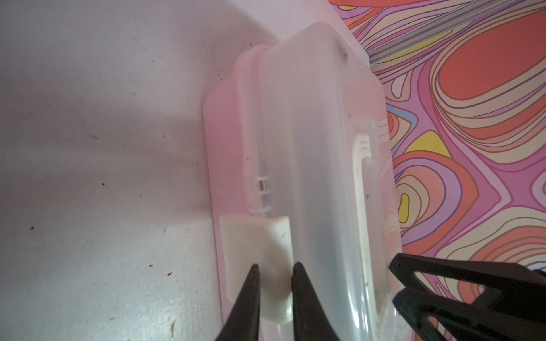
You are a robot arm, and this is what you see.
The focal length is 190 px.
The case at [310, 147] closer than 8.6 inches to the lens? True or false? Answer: true
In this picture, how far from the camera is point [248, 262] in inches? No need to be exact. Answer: Depth: 4 inches.
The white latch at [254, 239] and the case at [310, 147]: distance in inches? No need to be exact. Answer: The distance is about 2 inches.
